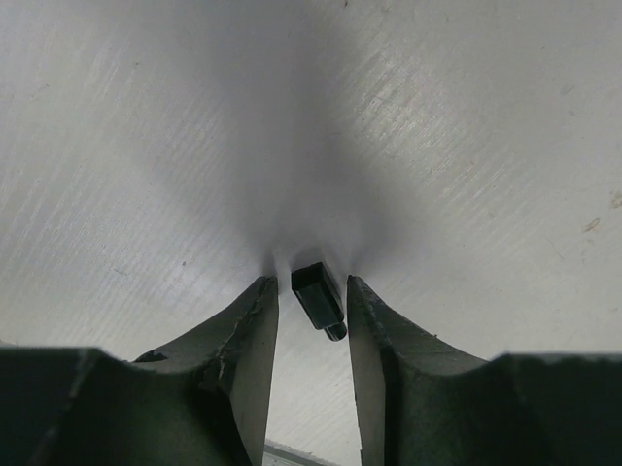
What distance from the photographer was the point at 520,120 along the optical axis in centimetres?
12.2

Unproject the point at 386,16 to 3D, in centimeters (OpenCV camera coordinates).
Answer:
(2.1, -6.1, 10.4)

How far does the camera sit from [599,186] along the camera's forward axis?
0.449 ft

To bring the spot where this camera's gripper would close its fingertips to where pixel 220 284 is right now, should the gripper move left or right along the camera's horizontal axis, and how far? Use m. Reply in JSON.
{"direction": "left", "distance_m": 0.036}

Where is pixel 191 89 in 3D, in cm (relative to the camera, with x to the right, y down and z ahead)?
(-3.5, -4.3, 11.1)

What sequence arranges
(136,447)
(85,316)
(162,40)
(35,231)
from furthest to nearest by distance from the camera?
(85,316)
(35,231)
(162,40)
(136,447)

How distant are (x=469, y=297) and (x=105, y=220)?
14.7 cm

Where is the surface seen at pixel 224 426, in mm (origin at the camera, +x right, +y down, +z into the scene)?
(-14, 31, 62)

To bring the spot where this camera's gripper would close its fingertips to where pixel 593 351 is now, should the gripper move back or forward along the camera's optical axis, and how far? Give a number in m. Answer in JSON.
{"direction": "forward", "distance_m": 0.038}

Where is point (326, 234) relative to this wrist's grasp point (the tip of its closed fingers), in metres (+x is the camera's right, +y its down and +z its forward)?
(0.005, -0.019, -0.008)

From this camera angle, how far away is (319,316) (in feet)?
0.487

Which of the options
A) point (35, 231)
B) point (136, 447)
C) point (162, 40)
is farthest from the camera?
point (35, 231)

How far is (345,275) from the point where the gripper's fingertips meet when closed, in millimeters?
14

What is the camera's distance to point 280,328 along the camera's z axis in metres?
0.166

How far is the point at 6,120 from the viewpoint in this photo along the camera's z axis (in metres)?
0.113

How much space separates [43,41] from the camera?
10.3 cm

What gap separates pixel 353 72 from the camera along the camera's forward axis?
0.111 metres

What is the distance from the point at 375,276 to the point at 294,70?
0.083 meters

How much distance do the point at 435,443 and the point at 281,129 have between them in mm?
97

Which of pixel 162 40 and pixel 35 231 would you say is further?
pixel 35 231

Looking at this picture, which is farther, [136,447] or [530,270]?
[530,270]

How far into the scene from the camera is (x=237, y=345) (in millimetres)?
79

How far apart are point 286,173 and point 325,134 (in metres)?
0.018

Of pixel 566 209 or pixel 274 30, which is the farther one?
pixel 566 209

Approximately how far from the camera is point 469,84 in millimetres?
115

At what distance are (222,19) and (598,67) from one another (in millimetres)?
112

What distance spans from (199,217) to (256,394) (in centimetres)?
6.8
